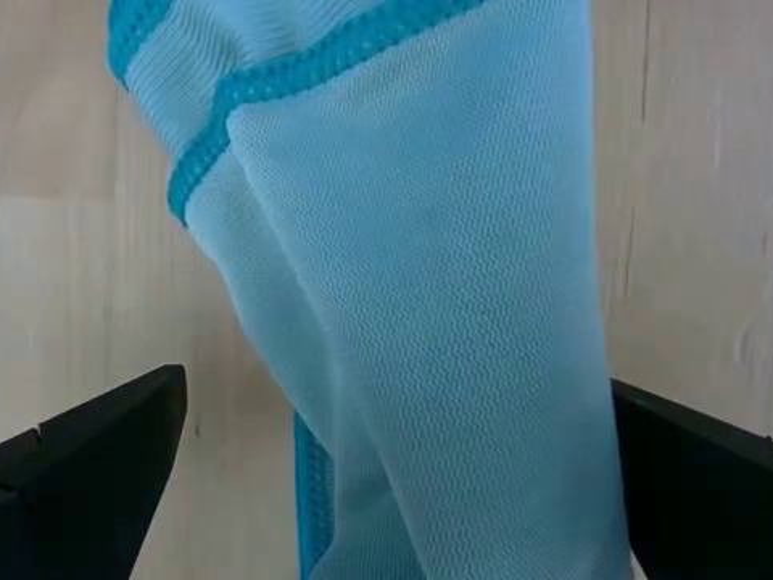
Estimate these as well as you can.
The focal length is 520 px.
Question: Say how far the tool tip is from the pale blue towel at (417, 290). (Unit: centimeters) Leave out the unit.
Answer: 3.4

